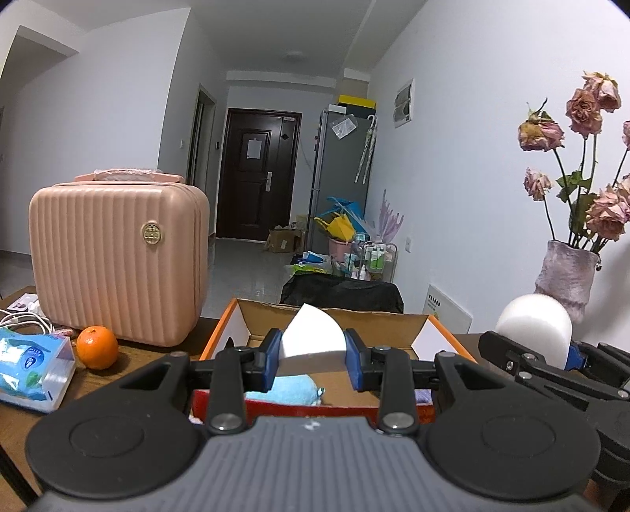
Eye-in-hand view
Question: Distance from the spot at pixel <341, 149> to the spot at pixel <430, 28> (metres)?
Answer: 1.55 meters

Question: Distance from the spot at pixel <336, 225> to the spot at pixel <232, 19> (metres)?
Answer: 2.48 meters

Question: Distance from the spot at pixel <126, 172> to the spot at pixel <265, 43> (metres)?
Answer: 3.53 meters

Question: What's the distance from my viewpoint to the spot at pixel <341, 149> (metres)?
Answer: 2.80 meters

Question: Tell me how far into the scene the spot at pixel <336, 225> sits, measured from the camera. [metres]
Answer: 2.61 meters

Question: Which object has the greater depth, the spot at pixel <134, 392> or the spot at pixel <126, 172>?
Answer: the spot at pixel <126, 172>

